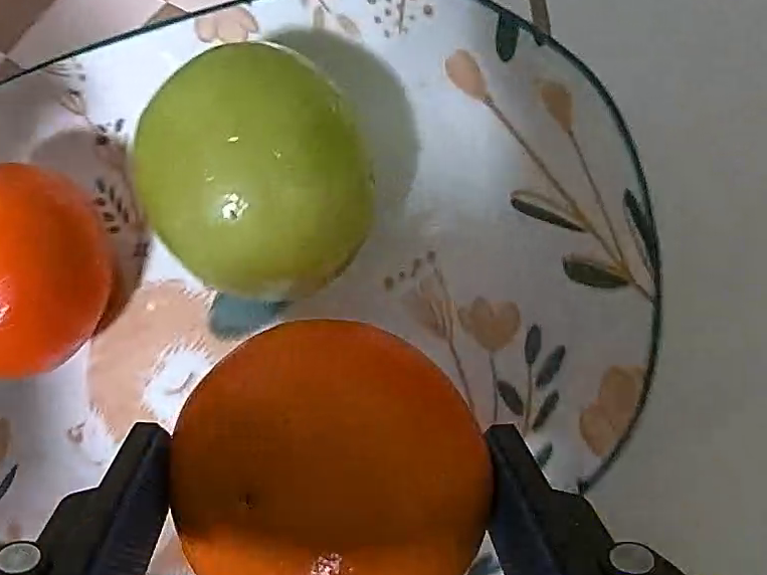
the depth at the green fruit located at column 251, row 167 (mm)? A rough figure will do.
124 millimeters.

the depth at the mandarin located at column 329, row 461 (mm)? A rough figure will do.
88 millimeters.

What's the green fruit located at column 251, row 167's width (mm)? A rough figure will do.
50 millimeters.

